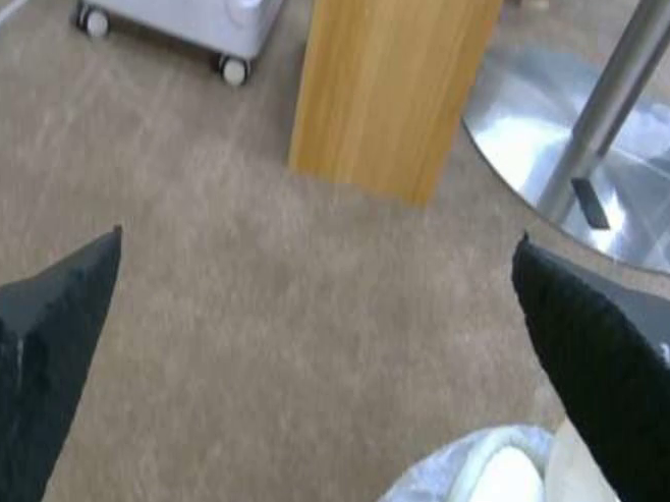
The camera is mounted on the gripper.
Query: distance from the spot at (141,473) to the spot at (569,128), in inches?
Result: 38.5in
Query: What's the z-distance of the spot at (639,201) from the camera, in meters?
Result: 1.001m
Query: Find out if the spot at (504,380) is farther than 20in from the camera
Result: Yep
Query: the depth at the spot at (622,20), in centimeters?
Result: 154.2cm
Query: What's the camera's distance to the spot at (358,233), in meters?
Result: 0.786m
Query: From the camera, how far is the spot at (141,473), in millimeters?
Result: 501mm
